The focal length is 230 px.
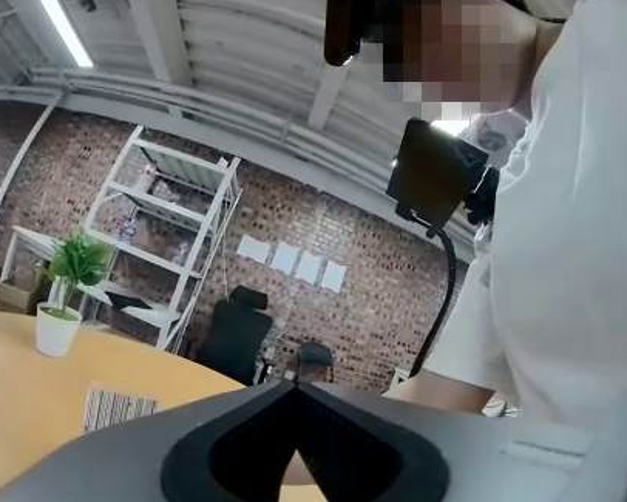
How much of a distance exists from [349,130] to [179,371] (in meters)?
2.68

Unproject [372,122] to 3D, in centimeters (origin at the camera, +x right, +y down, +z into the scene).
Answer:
(62.6, -132.9, 225.1)

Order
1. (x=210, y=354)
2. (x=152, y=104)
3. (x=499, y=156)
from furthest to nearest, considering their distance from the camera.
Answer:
(x=152, y=104) > (x=499, y=156) > (x=210, y=354)

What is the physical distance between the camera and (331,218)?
269.0 centimetres

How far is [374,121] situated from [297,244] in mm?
1535

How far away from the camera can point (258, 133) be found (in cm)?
228.7

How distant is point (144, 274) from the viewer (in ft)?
6.53

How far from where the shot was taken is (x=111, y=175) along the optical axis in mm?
1507

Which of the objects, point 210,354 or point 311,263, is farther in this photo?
point 311,263

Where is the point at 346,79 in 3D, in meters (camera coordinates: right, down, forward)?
(0.320, -1.551, 1.864)

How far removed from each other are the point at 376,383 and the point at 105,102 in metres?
5.06

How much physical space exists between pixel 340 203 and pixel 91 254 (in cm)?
255.8

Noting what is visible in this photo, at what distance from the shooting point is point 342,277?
2608mm

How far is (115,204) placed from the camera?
80.11 inches

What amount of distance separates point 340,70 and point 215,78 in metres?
1.55

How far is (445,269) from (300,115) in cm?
270.5

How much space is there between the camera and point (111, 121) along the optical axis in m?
2.16

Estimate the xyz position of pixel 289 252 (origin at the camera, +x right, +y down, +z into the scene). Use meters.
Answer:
(-0.257, 0.015, 2.498)

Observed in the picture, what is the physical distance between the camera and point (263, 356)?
7.332 feet

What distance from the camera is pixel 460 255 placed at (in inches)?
120.57

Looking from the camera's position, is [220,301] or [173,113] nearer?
[220,301]

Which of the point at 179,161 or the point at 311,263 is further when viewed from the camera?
the point at 311,263

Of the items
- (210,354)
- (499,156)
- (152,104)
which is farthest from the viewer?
(152,104)
